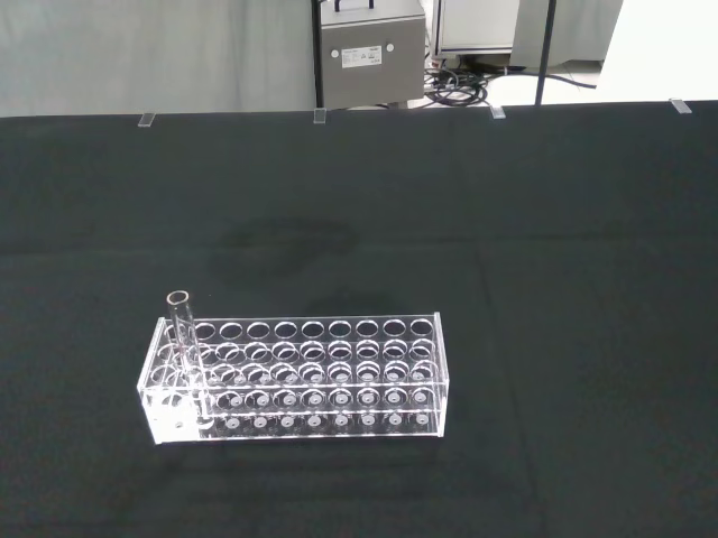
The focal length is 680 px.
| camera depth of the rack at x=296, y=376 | 58.6 centimetres |
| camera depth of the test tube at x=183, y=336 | 53.8 centimetres |
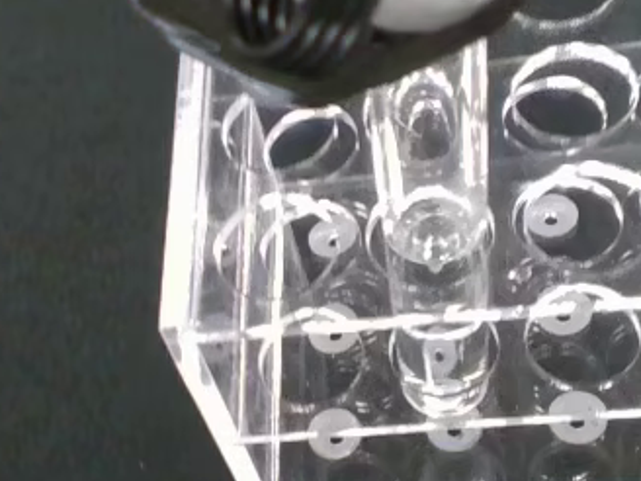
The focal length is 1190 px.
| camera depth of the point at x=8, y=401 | 26.2 centimetres |
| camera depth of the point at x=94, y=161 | 29.8 centimetres |
